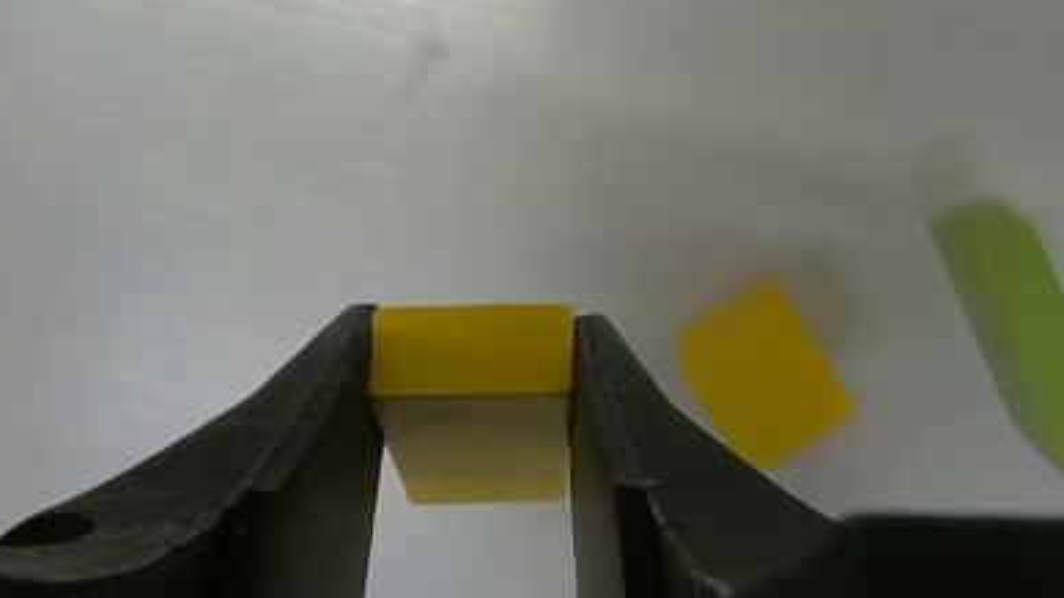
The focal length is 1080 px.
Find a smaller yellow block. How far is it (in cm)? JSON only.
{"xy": [758, 371], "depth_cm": 20.8}
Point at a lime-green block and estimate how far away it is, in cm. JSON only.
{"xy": [996, 259], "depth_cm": 20.0}
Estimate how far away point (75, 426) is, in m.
0.245
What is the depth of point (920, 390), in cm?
23.1
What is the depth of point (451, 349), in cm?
13.3
